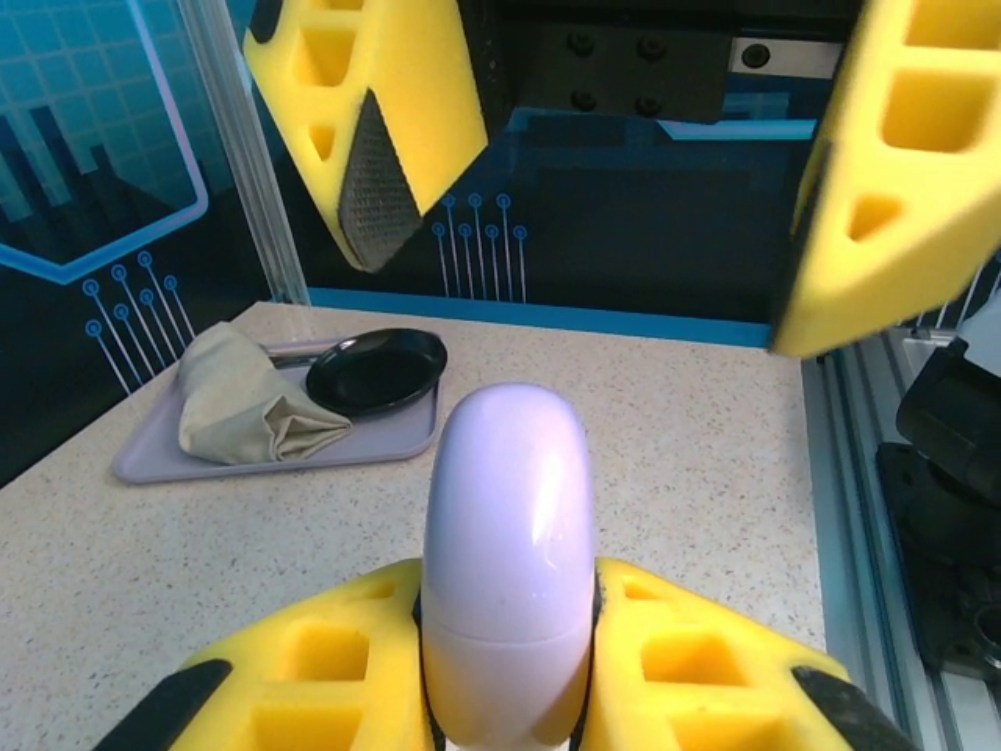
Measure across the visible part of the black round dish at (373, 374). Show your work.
Real size ~ 14.9 cm
Edges: (305, 390), (446, 353)
Apparent size = sqrt((446 - 305)**2 + (390 - 353)**2) = 146 px
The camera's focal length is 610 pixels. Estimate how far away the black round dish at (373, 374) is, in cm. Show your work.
Distance = focal length * real size / apparent size = 610 * 14.9 / 146 = 62.3 cm
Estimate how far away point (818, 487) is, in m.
0.50
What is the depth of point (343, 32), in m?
0.09
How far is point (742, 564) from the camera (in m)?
0.42
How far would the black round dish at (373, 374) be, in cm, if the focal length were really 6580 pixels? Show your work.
Distance = focal length * real size / apparent size = 6580 * 14.9 / 146 = 671.5 cm
